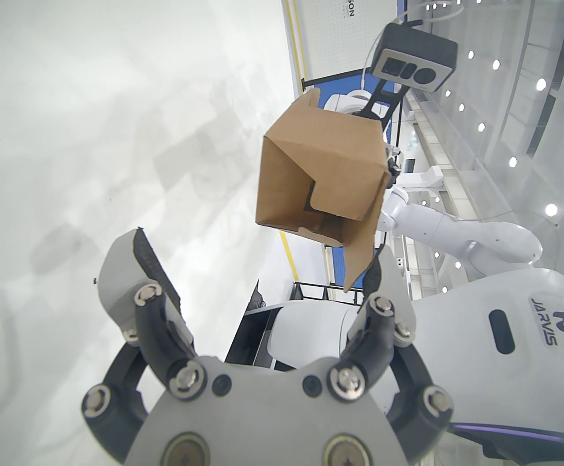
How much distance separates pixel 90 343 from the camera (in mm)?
153

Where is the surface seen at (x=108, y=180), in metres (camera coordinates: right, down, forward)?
(-0.127, -0.045, 0.162)

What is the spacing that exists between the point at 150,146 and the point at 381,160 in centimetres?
19.7

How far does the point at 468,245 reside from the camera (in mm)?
472

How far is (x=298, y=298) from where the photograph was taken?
2649 mm

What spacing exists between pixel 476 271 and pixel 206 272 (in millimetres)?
603

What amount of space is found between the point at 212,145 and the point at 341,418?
297mm

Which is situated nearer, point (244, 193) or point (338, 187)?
point (338, 187)

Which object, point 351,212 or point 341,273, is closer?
point 351,212

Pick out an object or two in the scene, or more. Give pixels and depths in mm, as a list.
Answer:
- carton (322, 175): 141 mm

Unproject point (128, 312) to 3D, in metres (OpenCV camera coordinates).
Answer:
(-0.053, 0.028, 0.077)

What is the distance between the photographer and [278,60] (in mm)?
458

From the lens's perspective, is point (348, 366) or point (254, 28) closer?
point (348, 366)

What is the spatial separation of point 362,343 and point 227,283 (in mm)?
286

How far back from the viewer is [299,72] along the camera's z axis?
250.4 cm

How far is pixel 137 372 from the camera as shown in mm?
77

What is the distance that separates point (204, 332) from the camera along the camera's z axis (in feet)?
0.938

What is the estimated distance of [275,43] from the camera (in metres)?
0.438
